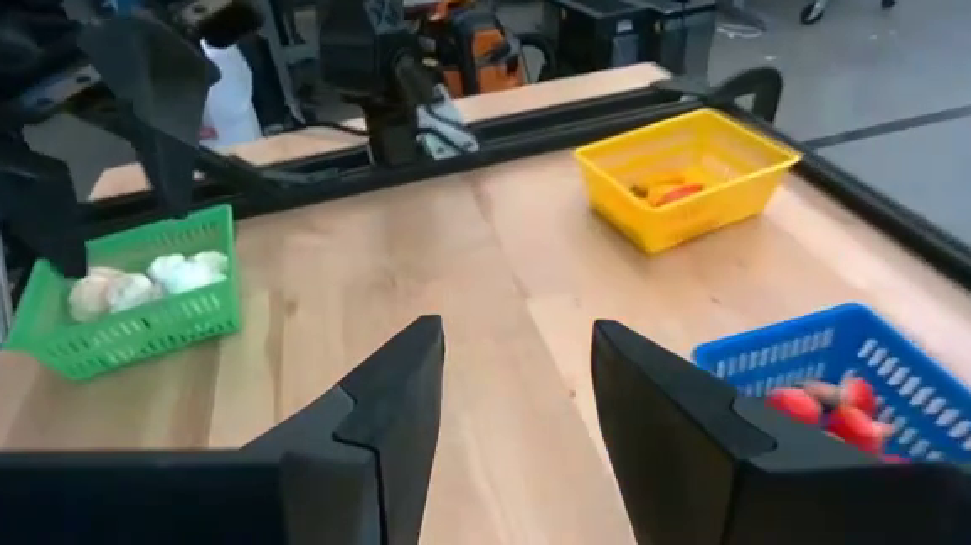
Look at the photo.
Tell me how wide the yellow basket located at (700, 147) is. 6.4 inches
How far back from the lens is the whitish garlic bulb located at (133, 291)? 16.1 inches
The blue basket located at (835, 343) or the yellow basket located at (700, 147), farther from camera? The yellow basket
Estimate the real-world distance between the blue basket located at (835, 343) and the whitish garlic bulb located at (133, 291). 18.8 inches
